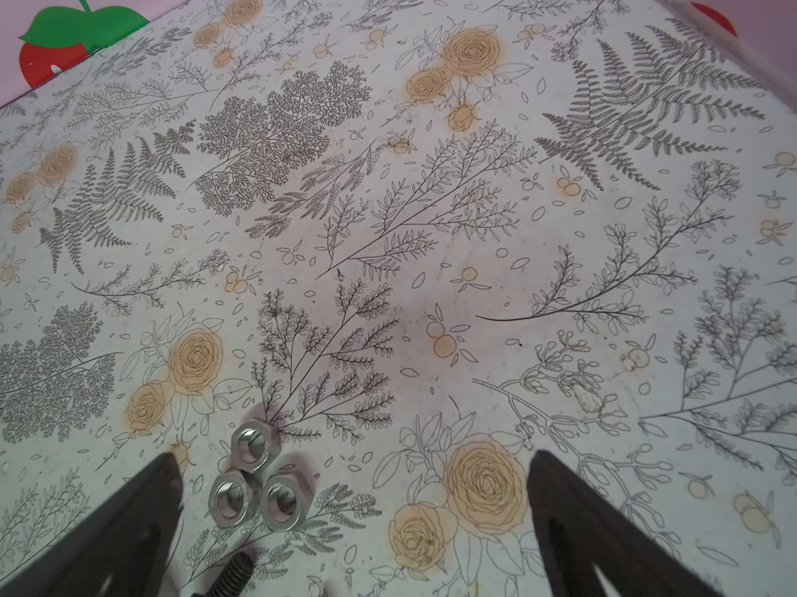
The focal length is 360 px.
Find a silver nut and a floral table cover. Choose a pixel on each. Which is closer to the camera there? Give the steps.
Silver nut: pixel (288, 496), depth ≈ 19.2 cm
Floral table cover: pixel (422, 211), depth ≈ 23.3 cm
Comparison: 19.2 < 23.3
Closer: silver nut
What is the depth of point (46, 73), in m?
0.398
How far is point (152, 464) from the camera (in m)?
0.087
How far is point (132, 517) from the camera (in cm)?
7.6
